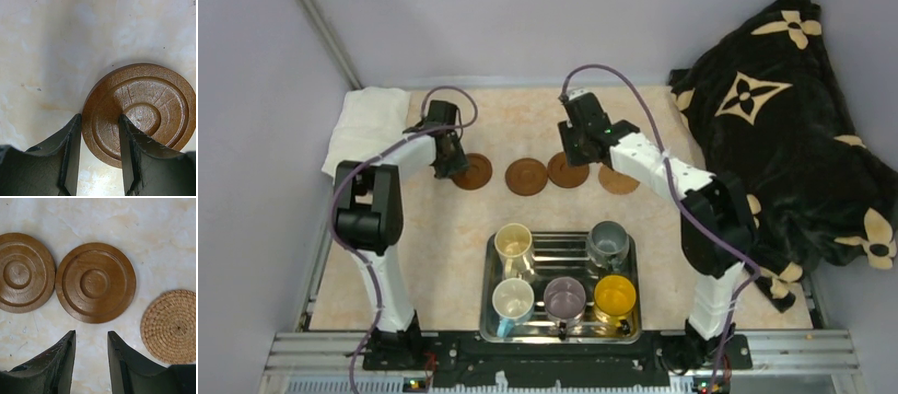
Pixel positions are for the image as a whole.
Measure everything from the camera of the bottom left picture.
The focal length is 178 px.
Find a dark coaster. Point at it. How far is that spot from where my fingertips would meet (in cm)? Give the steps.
Where the fingertips would meet: at (91, 332), depth ≈ 14.9 cm
Dark coaster: at (95, 282), depth ≈ 24.3 cm
Ahead = object depth - fingertip depth = 24.3 - 14.9 = 9.4 cm
Right of the fingertips ≈ 0.3 cm
Down from the fingertips ≈ -5.5 cm
Total distance = √(ahead² + right² + down²) = √(9.4² + 0.3² + (-5.5)²) = 10.9 cm
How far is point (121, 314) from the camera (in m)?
0.25
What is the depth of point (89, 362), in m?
0.27
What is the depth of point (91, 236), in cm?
24.0
